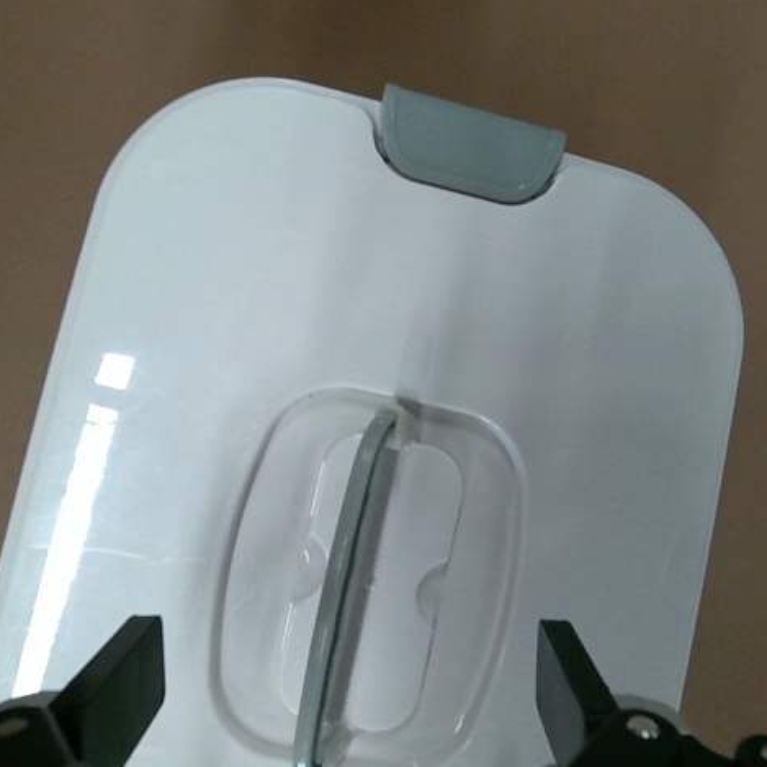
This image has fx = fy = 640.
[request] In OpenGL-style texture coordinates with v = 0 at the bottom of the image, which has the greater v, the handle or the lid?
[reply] the lid
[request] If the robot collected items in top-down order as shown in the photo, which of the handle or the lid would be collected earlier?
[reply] the lid
